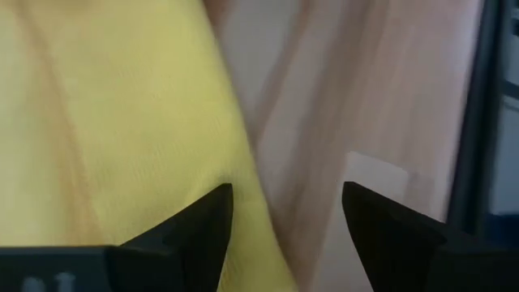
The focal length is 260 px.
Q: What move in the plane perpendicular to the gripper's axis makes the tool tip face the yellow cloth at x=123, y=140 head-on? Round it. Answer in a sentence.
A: Aligning the claw with the yellow cloth in the tool frame takes 3 inches to the left and 1 inch up.
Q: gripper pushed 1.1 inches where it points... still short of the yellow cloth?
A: no
